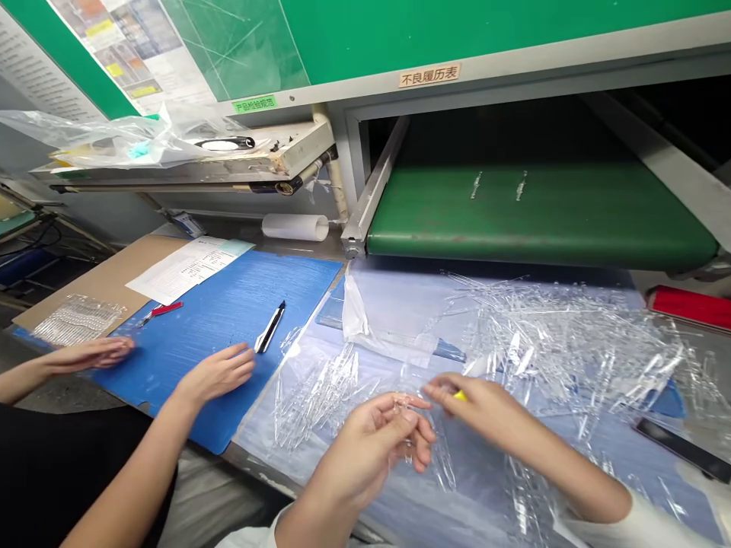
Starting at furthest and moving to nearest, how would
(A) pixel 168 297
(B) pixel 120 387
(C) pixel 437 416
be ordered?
(A) pixel 168 297 → (B) pixel 120 387 → (C) pixel 437 416

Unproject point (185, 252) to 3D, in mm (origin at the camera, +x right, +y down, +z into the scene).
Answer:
(-553, -90, 662)

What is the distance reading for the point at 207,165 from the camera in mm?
343

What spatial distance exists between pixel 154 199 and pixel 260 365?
2.956 feet

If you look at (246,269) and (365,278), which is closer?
(365,278)

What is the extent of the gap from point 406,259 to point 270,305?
0.330 m

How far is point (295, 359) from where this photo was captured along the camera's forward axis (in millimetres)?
407

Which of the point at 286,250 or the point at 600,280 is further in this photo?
the point at 286,250

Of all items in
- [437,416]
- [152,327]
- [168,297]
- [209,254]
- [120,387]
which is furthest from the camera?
[209,254]

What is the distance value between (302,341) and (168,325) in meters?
0.332

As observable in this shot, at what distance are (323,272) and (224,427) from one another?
405 mm

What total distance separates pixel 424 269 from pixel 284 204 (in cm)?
43.9

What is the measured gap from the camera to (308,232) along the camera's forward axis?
602 millimetres

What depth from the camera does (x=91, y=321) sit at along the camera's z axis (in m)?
0.491

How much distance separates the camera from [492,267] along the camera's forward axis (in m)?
0.541

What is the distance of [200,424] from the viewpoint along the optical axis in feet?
1.113

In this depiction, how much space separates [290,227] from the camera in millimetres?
608

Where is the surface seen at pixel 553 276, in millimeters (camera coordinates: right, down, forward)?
(344, 7, 511)

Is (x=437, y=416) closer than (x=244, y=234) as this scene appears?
Yes

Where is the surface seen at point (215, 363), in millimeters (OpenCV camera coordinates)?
(-221, 175, 321)

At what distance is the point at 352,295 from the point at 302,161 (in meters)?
0.321

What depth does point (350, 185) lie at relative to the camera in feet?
1.810

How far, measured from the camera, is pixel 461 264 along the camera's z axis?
1.786 feet
